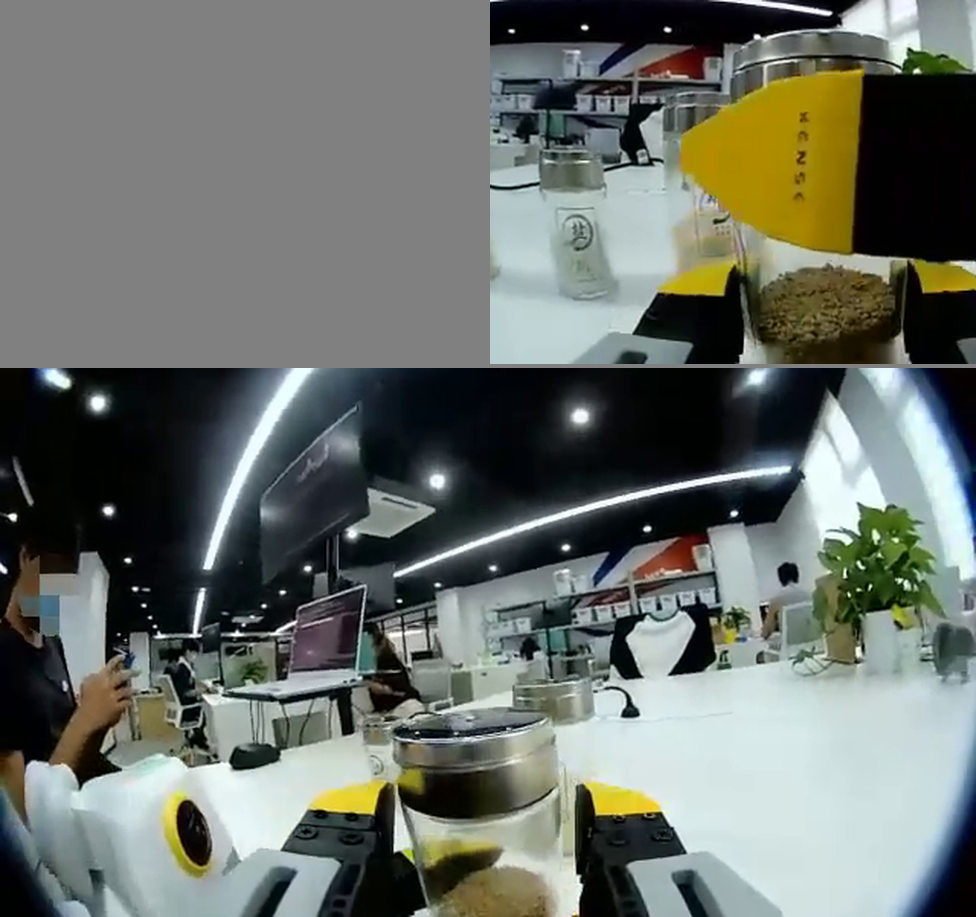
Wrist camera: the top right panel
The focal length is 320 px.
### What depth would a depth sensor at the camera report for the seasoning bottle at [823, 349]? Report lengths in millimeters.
85 mm.

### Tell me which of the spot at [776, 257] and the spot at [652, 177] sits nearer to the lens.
The spot at [776, 257].

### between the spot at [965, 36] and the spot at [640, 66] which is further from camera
The spot at [640, 66].

